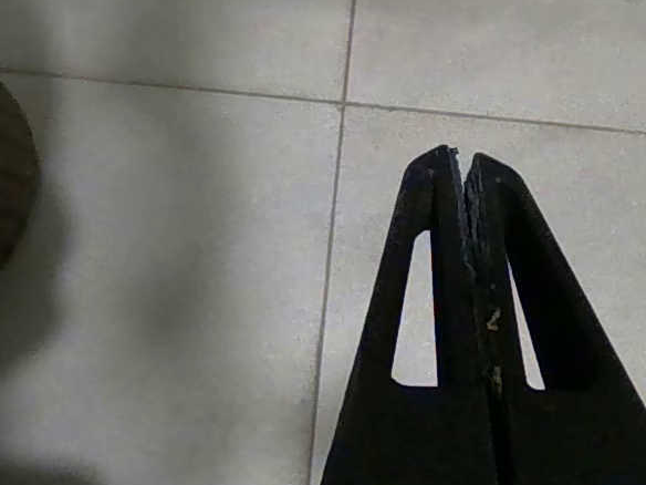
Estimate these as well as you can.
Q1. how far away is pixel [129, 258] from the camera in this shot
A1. The z-distance from the camera to pixel [129, 258] is 68.6 centimeters.

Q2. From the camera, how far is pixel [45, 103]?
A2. The camera sees pixel [45, 103] at a depth of 72.8 centimeters.

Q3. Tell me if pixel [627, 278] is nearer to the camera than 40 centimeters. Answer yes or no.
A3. no

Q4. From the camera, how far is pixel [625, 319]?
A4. In this image, the depth of pixel [625, 319] is roughly 65.2 centimeters.

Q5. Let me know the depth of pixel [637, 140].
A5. The distance from the camera to pixel [637, 140] is 70.0 centimeters.

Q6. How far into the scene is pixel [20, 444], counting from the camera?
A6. The camera sees pixel [20, 444] at a depth of 64.5 centimeters.

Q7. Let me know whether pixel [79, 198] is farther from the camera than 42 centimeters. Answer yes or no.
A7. yes

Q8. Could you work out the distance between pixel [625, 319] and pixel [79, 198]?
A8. A straight line from pixel [625, 319] to pixel [79, 198] would be 52.8 centimeters long.

